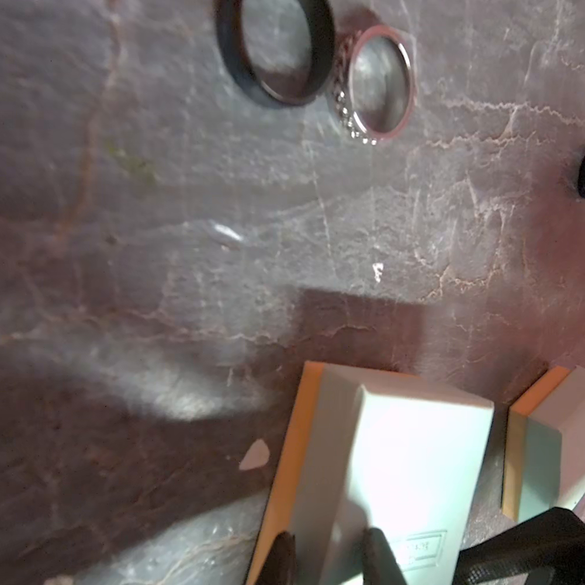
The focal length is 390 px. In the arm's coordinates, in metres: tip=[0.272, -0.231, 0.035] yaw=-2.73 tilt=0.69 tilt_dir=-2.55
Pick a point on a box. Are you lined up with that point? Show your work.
Box: at (391, 452)
Spot straight below the gripper: (329, 550)
Offset right in the picture ≈ 0.015 m
Offset up in the picture ≈ 0.022 m
Picture right, in the arm's axes = (cos(yaw), sin(yaw)) = (cos(-2.73), sin(-2.73)) = (-0.916, -0.400)
Picture up, in the arm's axes = (-sin(yaw), cos(yaw)) = (0.400, -0.916)
Move = offset right × picture right + offset up × picture up = 0.015 × (-0.916, -0.400) + 0.022 × (0.400, -0.916) = (-0.005, -0.026) m
New position = tip + move = (0.272, -0.231) + (-0.005, -0.026) = (0.267, -0.257) m
Length of the move = √((-0.005)² + (-0.026)²) = 0.026 m
Lined up (within 0.02 m)? 0.026 ≥ 0.02, so no
